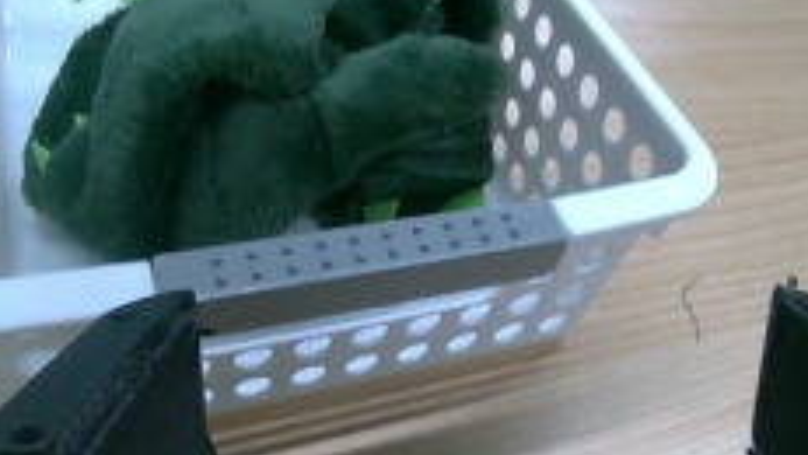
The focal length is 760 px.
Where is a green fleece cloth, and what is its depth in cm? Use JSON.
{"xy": [274, 96], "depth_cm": 16.9}
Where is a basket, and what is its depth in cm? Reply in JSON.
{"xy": [337, 306], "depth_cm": 14.6}
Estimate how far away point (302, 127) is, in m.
0.175
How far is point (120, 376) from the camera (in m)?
0.077
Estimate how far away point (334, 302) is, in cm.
14.5
